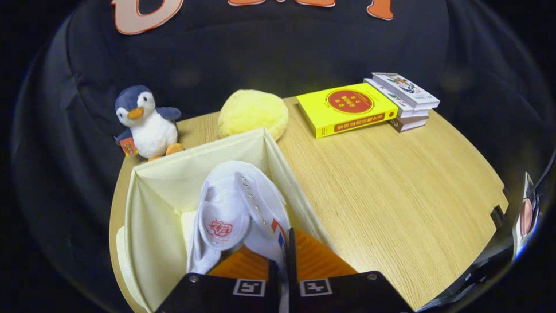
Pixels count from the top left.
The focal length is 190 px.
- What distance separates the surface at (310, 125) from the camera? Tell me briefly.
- In this image, the depth of the surface at (310, 125) is roughly 474 mm.
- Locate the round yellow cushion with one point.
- (253, 114)
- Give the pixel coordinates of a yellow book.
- (347, 108)
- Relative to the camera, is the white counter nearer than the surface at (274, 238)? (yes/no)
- This image doesn't seem to have a white counter in it.
